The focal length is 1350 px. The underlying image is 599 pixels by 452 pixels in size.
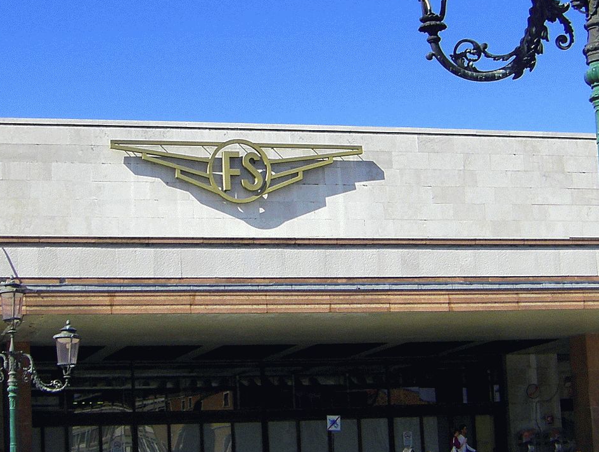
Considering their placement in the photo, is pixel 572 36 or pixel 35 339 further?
pixel 35 339

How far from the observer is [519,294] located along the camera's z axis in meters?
31.9

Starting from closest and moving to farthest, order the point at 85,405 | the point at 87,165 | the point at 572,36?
the point at 572,36
the point at 87,165
the point at 85,405

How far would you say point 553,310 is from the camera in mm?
32463

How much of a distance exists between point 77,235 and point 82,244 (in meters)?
0.44

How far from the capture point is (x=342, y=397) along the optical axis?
39.3 meters

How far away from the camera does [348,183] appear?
104 feet

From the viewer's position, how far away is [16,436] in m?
19.5

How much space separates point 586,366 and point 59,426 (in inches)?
556

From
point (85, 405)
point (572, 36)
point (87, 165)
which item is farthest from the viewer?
point (85, 405)

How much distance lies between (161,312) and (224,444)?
941 cm

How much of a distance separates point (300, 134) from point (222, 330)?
17.0 ft

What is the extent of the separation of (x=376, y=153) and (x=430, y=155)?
1370mm

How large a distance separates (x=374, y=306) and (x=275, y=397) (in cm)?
864

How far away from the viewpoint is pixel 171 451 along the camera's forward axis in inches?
1482

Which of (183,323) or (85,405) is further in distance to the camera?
(85,405)

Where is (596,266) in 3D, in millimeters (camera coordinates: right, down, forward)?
(7152, 963, 32677)

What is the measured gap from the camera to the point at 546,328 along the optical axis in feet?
116

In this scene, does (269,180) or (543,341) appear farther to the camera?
(543,341)

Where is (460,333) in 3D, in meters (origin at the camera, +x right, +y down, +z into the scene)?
(4.29, 2.86, 36.14)

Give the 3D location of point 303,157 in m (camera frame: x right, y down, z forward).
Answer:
(0.10, -1.60, 31.54)

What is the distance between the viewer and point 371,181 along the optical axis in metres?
32.0

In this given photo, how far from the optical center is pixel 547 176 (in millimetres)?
33258
